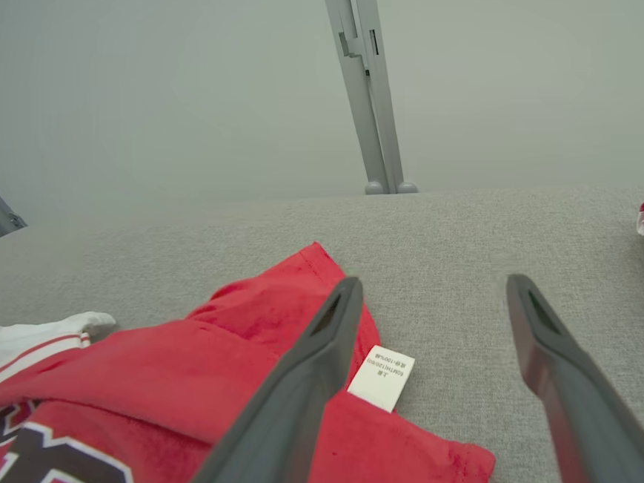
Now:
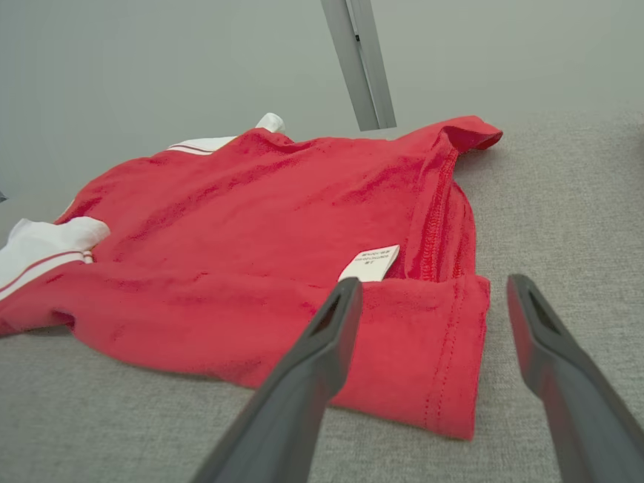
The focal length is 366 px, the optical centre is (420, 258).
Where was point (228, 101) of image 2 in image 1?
[243, 144]
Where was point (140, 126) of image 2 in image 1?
[155, 160]
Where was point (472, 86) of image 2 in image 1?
[478, 147]
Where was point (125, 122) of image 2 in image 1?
[141, 155]
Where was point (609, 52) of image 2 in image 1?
[610, 125]
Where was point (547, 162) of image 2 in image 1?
[543, 259]
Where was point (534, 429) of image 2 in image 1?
out of view
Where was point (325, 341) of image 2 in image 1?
on the gripper
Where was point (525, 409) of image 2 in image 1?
out of view
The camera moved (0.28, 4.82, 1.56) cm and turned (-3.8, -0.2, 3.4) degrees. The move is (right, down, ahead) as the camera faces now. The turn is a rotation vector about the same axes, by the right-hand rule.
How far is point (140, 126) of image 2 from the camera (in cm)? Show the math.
In image 1: (155, 160)
Lens distortion: too large to triangulate
Depth ≈ 74.6 cm
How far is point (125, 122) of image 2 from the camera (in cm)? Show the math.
In image 1: (141, 155)
Lens distortion: too large to triangulate
Depth ≈ 74.2 cm
